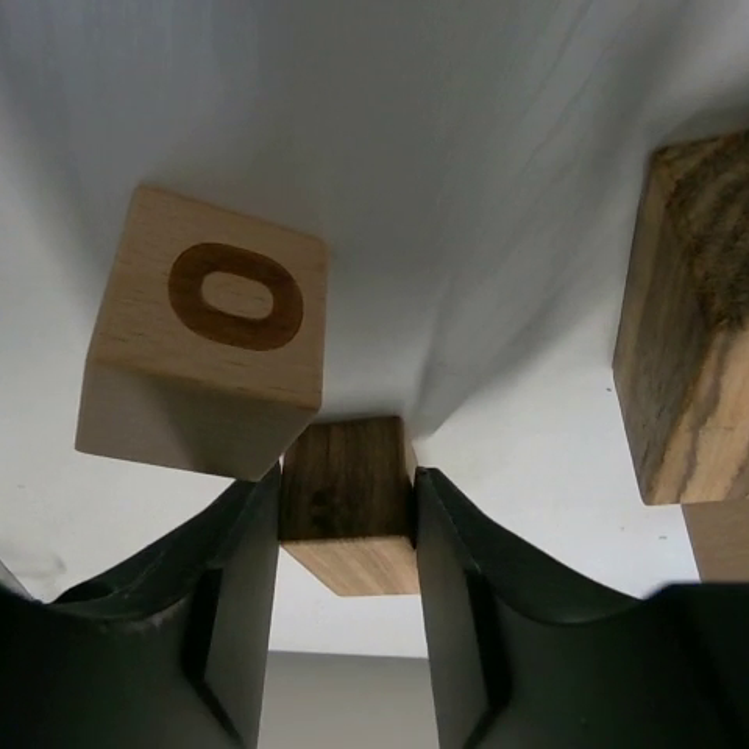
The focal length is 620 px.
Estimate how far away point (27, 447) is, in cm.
16.3
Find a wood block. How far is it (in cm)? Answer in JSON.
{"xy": [203, 378], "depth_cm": 7.6}
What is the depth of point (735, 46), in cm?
6.6
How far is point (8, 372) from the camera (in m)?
0.129
